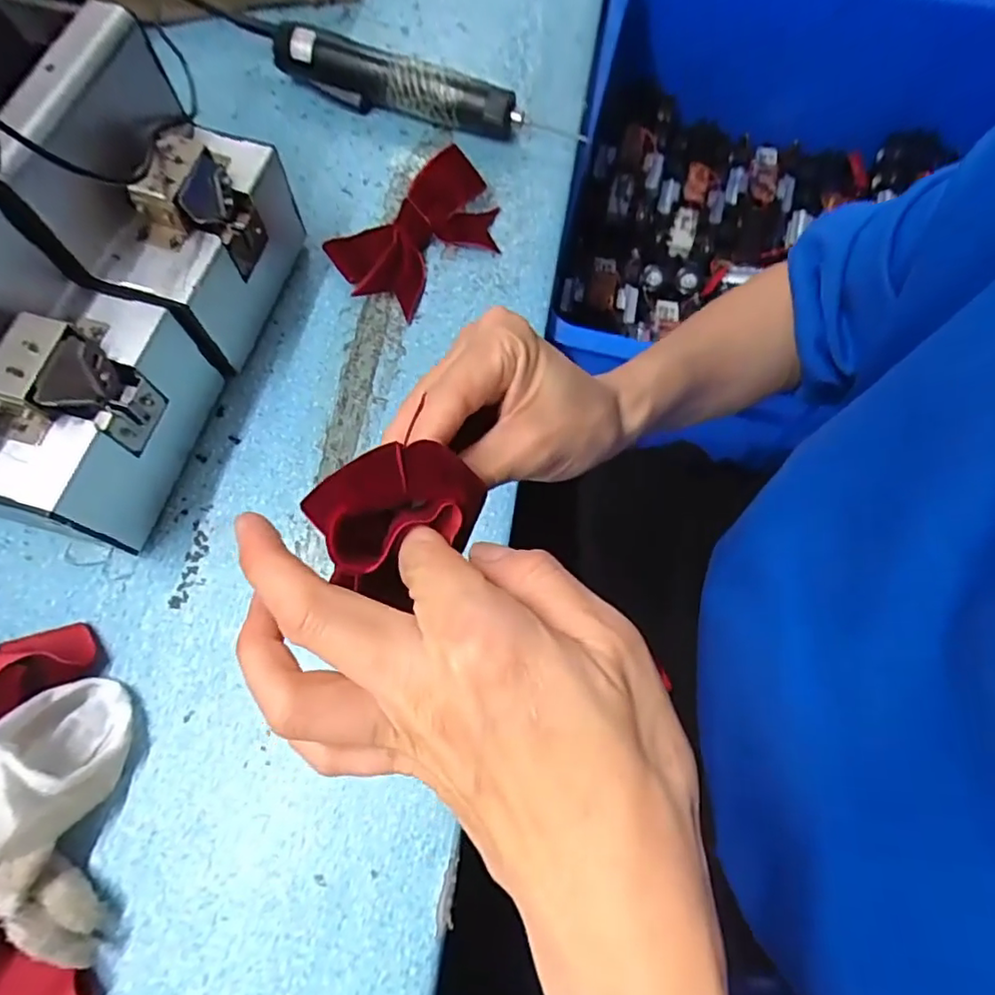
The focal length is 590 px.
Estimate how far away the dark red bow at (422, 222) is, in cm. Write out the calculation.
Edge pixels: (352, 293), (487, 187)
Actual span across the view ≈ 12.3 cm
Span in pixels = √((487 − 352)² + (293 − 187)²) = 172 px
Depth = focal length × actual span ÷ span in pixels = 590 × 12.3 ÷ 172 = 42.2 cm
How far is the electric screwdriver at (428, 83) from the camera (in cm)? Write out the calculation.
Edge pixels: (272, 43), (584, 140)
Actual span across the view ≈ 25.8 cm
Span in pixels = √((584 − 272)² + (140 − 43)²) = 327 px
Depth = focal length × actual span ÷ span in pixels = 590 × 25.8 ÷ 327 = 46.6 cm
